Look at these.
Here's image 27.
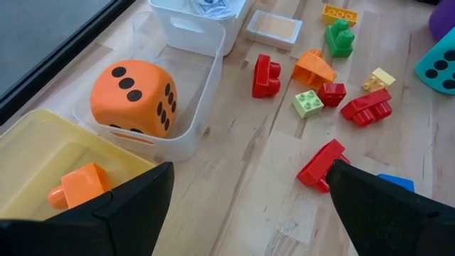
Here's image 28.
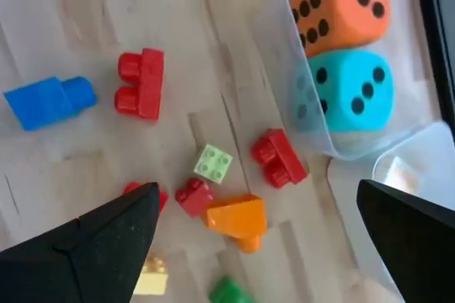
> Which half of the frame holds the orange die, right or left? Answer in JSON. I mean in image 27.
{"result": "left"}
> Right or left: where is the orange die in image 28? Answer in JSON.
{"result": "right"}
